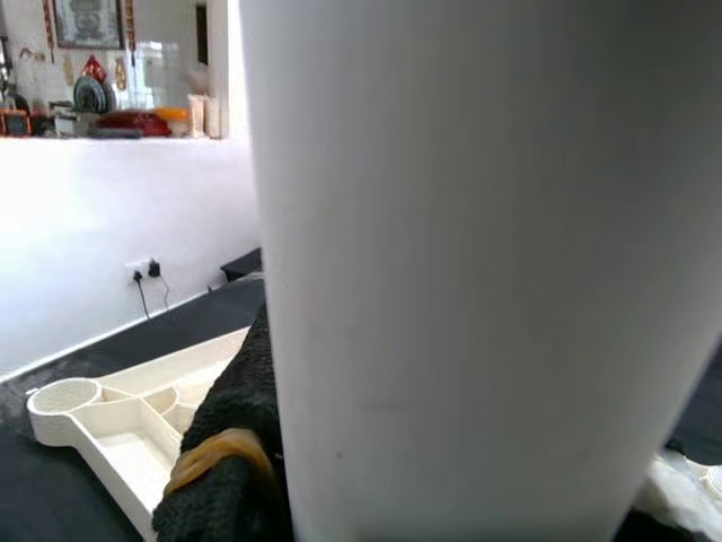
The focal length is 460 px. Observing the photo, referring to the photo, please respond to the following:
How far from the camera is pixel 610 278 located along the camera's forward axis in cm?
4.6

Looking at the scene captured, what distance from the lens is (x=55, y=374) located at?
452 mm

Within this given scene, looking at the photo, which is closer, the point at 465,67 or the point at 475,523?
the point at 465,67

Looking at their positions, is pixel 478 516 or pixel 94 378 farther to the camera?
pixel 94 378

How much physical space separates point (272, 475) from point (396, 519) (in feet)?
0.07

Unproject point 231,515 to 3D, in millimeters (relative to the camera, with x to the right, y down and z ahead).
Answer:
(-18, 35, 65)

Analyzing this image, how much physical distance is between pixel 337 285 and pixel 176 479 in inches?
1.77

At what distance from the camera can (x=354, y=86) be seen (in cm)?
4.3

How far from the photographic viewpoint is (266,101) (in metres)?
0.05

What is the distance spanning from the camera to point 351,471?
0.201 feet

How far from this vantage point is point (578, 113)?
1.56 inches

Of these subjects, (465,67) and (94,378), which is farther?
(94,378)

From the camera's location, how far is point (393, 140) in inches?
1.72

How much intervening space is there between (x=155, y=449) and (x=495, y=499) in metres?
0.35

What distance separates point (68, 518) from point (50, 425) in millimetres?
88

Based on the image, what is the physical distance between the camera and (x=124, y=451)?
338mm

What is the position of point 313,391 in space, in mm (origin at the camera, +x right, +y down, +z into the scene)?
(-6, 17, 60)

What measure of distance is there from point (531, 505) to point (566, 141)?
47 millimetres

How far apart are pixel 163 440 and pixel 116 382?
0.363 ft

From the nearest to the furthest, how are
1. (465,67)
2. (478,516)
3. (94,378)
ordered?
(465,67) < (478,516) < (94,378)

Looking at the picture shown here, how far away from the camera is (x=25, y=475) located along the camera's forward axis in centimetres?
31.2

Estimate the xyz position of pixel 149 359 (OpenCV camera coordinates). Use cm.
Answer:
(-23.0, 10.2, 49.5)

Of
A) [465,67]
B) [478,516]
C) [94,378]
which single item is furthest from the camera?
[94,378]
